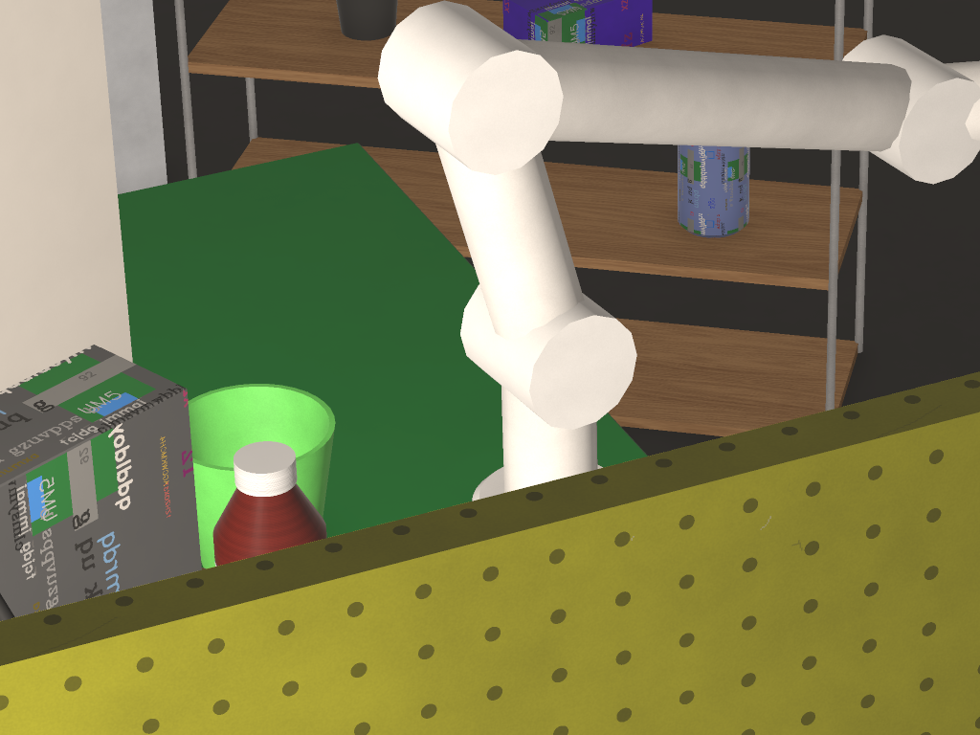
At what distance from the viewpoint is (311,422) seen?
1850 mm

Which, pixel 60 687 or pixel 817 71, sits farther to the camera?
pixel 817 71

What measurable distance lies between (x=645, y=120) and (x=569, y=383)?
0.139 m

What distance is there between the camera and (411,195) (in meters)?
3.692

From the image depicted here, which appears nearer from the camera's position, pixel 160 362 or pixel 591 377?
pixel 591 377

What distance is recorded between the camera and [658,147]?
4.210 meters

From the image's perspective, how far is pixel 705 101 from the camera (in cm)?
180.8

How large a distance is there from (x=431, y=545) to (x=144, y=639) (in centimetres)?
8.4

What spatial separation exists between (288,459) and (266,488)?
0.059 feet

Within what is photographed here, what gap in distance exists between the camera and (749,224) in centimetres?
361.5

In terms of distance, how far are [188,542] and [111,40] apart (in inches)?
96.06

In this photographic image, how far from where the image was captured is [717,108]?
5.958 ft

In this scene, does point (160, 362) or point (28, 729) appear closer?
point (28, 729)

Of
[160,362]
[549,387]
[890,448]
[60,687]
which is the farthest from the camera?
[160,362]

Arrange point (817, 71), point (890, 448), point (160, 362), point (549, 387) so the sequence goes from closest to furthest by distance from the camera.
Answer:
point (890, 448) < point (549, 387) < point (817, 71) < point (160, 362)

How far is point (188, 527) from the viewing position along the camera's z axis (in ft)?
5.431

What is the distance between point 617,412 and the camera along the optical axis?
3.652 meters

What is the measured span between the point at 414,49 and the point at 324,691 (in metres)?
0.771

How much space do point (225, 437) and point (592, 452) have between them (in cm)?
19.9

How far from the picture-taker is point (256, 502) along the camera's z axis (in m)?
1.683

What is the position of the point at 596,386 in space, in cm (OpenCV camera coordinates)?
(5.4, 0.9, 178.1)

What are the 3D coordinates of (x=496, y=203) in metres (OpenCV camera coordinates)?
(0.003, -0.080, 1.715)

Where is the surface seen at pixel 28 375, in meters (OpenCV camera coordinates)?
(-0.229, 0.004, 1.737)
